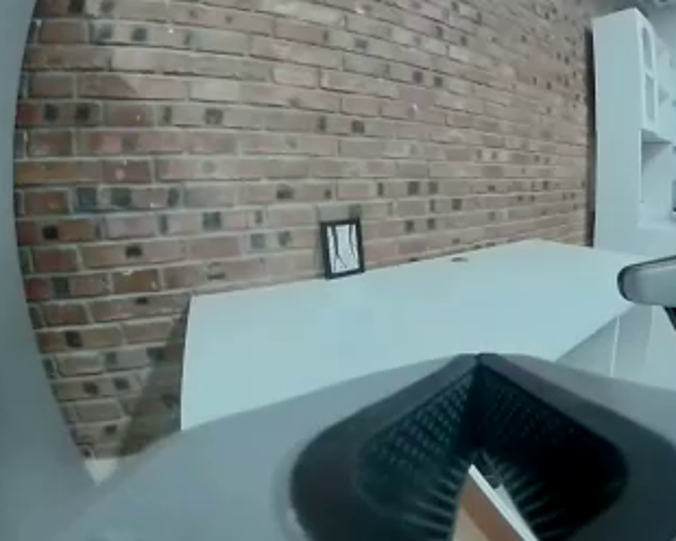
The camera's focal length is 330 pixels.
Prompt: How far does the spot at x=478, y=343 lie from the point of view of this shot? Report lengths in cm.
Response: 51.6 centimetres or so.

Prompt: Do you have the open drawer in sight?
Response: nope

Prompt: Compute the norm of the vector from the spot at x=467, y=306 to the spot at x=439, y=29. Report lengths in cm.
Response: It's about 88.9 centimetres.

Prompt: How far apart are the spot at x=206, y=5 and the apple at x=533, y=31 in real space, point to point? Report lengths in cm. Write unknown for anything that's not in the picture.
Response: unknown

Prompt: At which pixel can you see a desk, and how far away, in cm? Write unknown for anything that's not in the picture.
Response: x=415, y=313, 66.4 centimetres

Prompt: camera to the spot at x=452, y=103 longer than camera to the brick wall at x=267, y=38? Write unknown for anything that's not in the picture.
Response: yep

